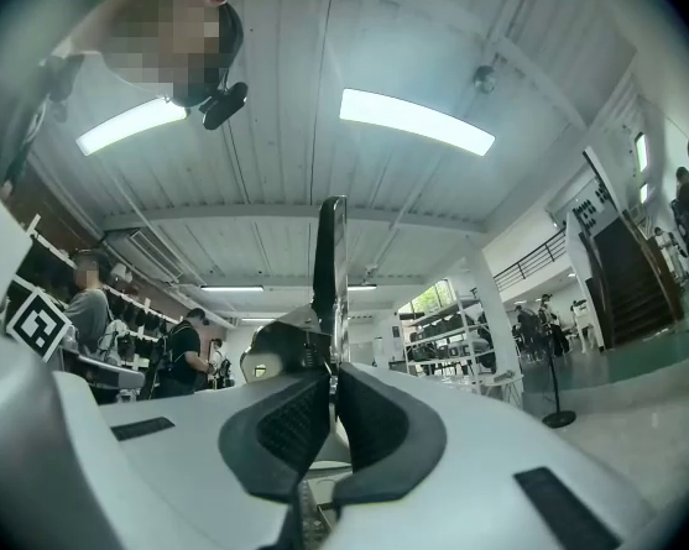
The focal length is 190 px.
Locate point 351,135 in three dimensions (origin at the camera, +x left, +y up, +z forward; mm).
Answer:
(-69, 1199, 1374)

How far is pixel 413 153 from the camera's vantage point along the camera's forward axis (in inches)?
61.06

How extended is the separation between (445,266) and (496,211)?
1366 millimetres

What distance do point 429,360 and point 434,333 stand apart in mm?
582

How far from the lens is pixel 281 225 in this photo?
230.9 centimetres

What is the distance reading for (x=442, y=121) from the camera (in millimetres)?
928

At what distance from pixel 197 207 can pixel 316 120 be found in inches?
65.44

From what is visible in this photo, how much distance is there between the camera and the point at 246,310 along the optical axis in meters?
4.60

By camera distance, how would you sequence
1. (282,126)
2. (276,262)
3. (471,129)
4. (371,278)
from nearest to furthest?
(471,129) < (282,126) < (276,262) < (371,278)

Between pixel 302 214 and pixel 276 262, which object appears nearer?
pixel 302 214

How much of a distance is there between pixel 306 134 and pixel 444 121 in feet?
3.53

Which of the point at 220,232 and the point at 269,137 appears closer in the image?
the point at 269,137

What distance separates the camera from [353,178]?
179.4cm

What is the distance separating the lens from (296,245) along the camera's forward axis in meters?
2.73

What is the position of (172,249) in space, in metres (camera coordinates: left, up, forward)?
(2.673, 0.393, 2.258)

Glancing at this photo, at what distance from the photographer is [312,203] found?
6.705 feet

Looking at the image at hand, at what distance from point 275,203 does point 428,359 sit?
3.74 meters

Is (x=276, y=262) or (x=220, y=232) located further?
(x=276, y=262)

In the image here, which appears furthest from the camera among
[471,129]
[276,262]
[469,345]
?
[276,262]

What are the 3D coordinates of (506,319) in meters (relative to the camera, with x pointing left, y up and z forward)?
(-2.352, -0.656, 2.195)

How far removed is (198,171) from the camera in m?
1.42

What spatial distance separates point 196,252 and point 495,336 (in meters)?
4.85

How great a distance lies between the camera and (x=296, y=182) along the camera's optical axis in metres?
1.77
